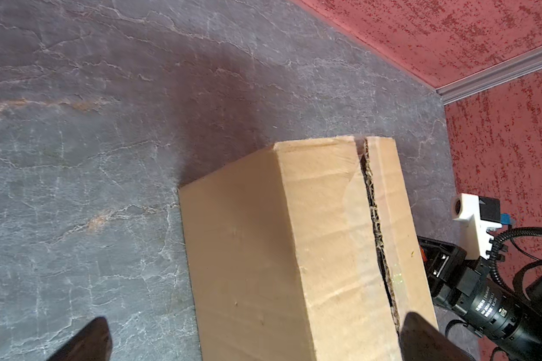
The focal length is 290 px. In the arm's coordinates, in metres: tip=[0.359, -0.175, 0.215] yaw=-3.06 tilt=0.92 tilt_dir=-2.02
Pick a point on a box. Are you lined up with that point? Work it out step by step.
Box: at (298, 219)
Going straight down, the gripper lands at: (122, 287)
Offset right in the picture ≈ 0.058 m
Offset up in the picture ≈ 0.041 m
Picture right, in the arm's axes = (cos(yaw), sin(yaw)) = (cos(-3.06), sin(-3.06)) = (-0.997, -0.082)
Picture up, in the arm's axes = (-sin(yaw), cos(yaw)) = (0.082, -0.997)
Move = offset right × picture right + offset up × picture up = 0.058 × (-0.997, -0.082) + 0.041 × (0.082, -0.997) = (-0.054, -0.046) m
New position = tip + move = (0.359, -0.175) + (-0.054, -0.046) = (0.305, -0.221) m
Distance to move = √((-0.054)² + (-0.046)²) = 0.071 m
Lined up (within 0.02 m)? 0.071 ≥ 0.02, so no
